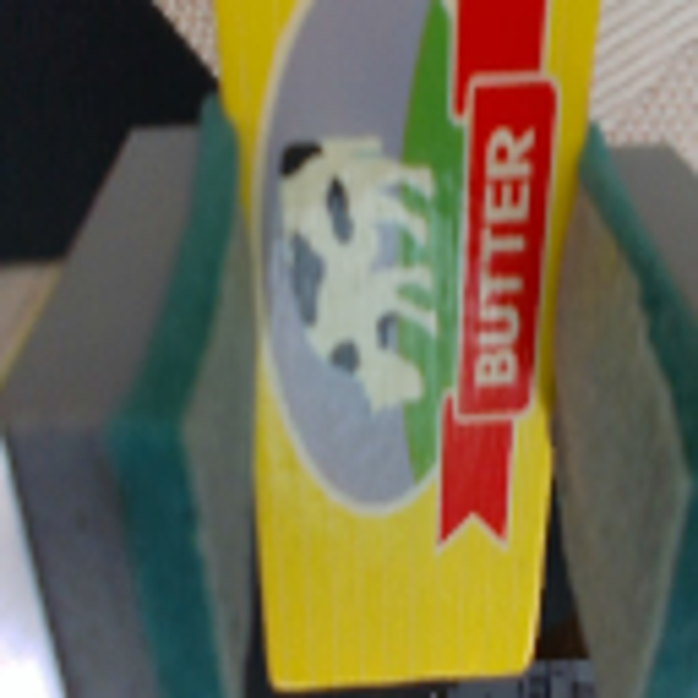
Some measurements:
Relative to the camera, the yellow red-labelled butter box at 384,329 sits at a depth of 84 mm.
Relative to the camera, pixel 95,46 sits at a depth of 124 mm.
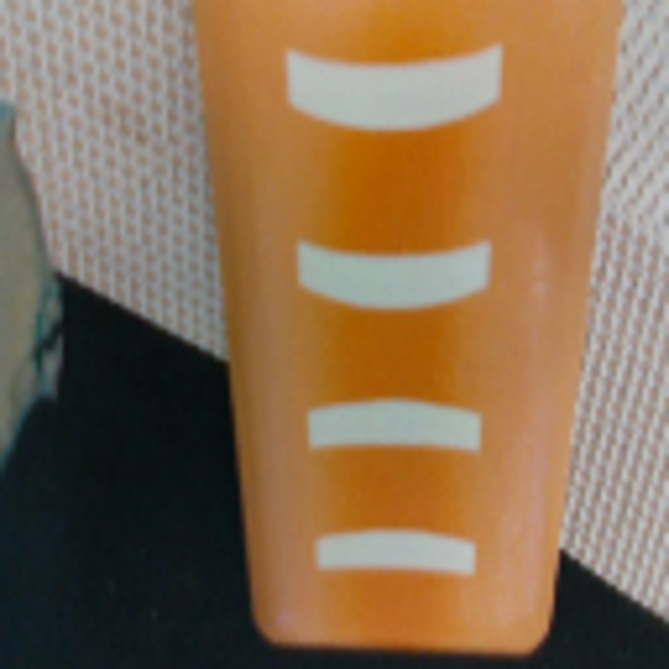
Relative to the camera, pixel 556,185 sits at a depth of 67 mm.
Relative to the camera, pixel 164,452 sits at a depth of 107 mm.
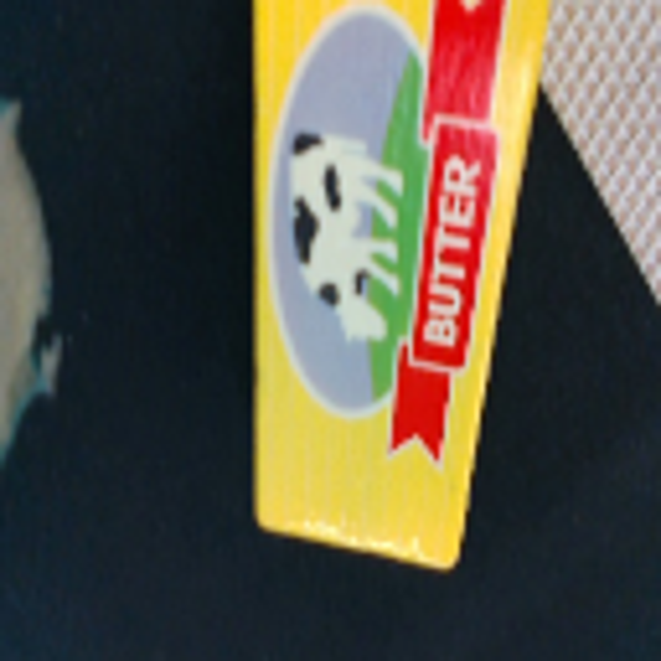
Relative to the camera, the yellow red-labelled butter box at 389,260 sits at a depth of 83 mm.
Relative to the camera, pixel 291,302 sits at a depth of 82 mm.
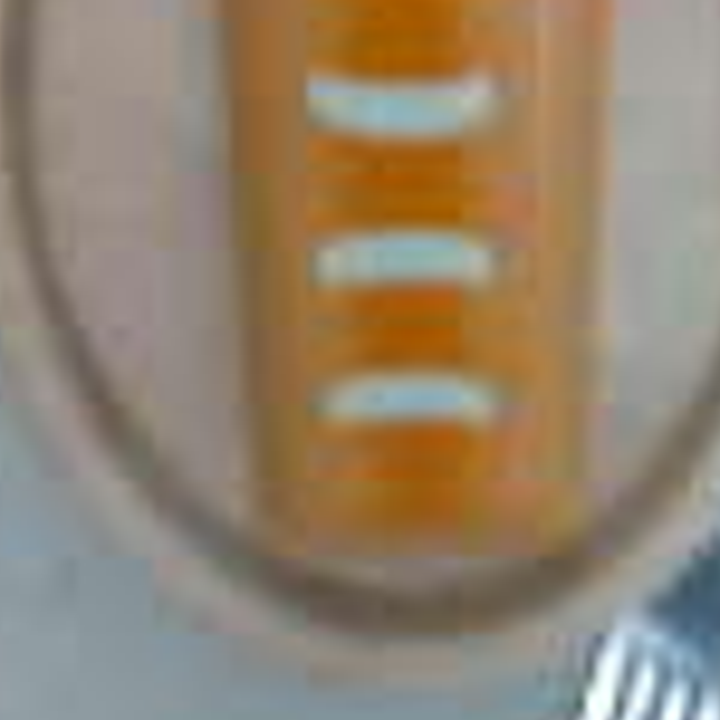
Relative to the camera, the orange-yellow bread loaf at 417,110 sits at a depth of 152 mm.
Relative to the camera, the round wooden plate at 62,436 sits at a depth of 183 mm.
